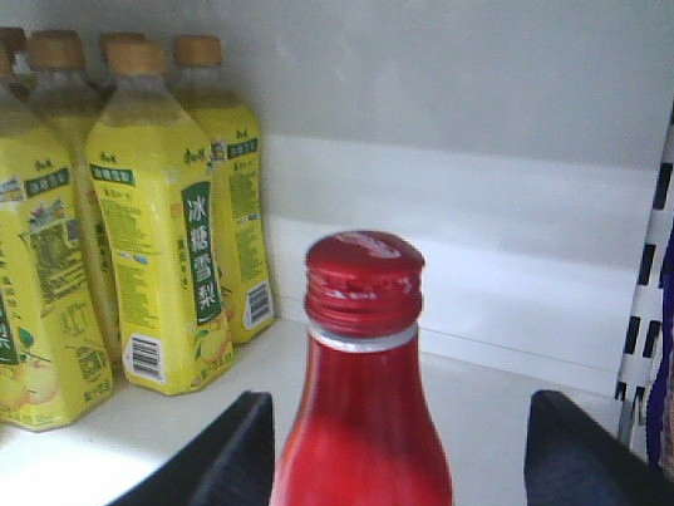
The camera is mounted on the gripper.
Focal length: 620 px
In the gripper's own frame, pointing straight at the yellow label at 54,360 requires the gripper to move down.
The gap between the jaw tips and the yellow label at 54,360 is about 30.5 cm.
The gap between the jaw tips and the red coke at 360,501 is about 4.1 cm.
